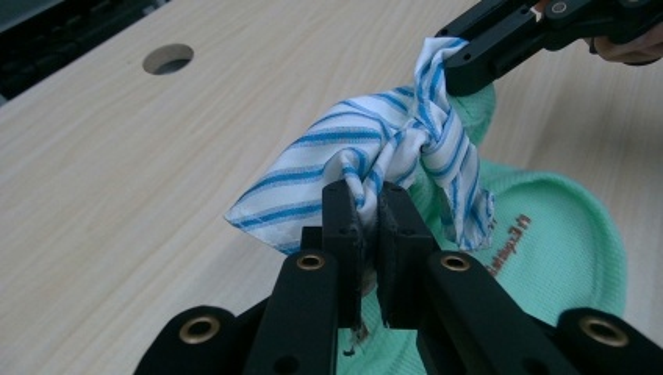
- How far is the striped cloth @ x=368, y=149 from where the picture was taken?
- About 10.5 cm.
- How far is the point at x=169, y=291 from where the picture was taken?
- About 20.1 cm.
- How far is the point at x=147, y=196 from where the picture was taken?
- About 24.1 cm.
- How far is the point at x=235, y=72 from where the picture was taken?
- About 31.3 cm.
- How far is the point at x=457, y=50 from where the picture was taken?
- About 13.7 cm.
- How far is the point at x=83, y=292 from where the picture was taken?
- About 20.3 cm.
